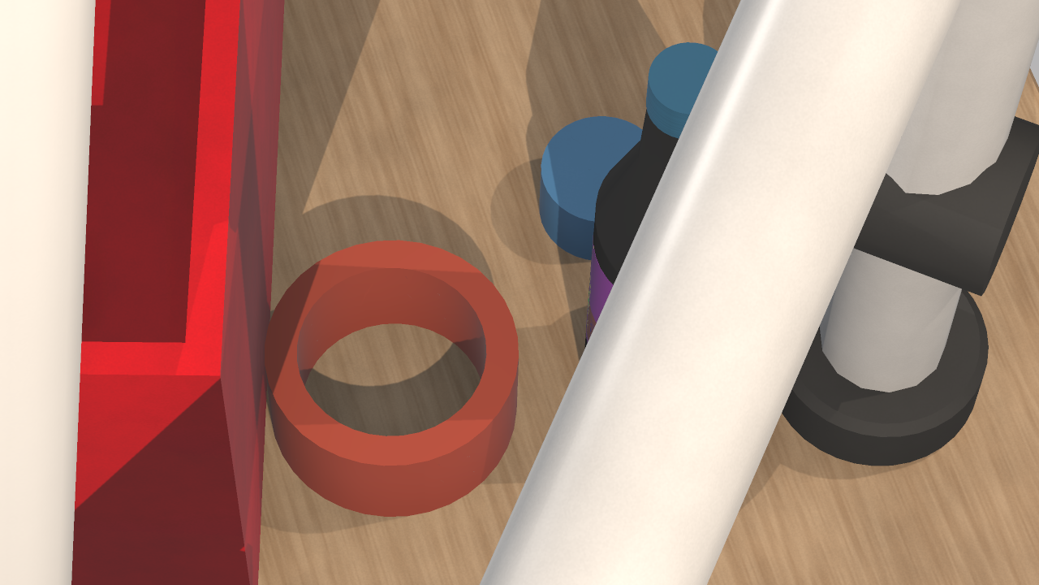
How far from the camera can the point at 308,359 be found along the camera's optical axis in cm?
130.5

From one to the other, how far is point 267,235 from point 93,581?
0.170 metres

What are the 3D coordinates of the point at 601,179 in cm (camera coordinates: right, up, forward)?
(3.4, 4.7, 132.5)

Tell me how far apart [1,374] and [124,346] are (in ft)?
1.235

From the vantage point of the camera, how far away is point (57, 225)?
667mm

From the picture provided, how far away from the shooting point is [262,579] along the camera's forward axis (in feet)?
4.171

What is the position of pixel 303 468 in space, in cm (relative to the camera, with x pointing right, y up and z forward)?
(-8.7, -7.1, 127.9)

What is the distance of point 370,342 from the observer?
1.324 m

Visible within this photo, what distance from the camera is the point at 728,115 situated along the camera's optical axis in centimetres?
78.2

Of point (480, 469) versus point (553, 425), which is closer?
point (553, 425)

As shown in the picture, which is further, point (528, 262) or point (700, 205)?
point (528, 262)

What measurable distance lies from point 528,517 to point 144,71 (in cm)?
65.2

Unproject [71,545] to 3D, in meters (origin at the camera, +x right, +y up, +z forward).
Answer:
(-0.111, -0.063, 0.785)

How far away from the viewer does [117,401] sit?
1086 millimetres

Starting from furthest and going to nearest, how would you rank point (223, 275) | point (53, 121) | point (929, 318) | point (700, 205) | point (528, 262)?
1. point (528, 262)
2. point (929, 318)
3. point (223, 275)
4. point (700, 205)
5. point (53, 121)

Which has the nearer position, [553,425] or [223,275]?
[553,425]

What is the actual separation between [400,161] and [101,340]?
0.152 metres

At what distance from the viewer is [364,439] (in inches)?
49.16

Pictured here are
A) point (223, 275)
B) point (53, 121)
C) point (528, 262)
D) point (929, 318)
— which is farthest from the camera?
point (528, 262)

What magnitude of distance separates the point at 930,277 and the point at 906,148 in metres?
0.081

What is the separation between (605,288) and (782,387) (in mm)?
438

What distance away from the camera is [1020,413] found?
51.70 inches

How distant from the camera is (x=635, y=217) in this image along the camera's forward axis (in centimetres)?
117.1
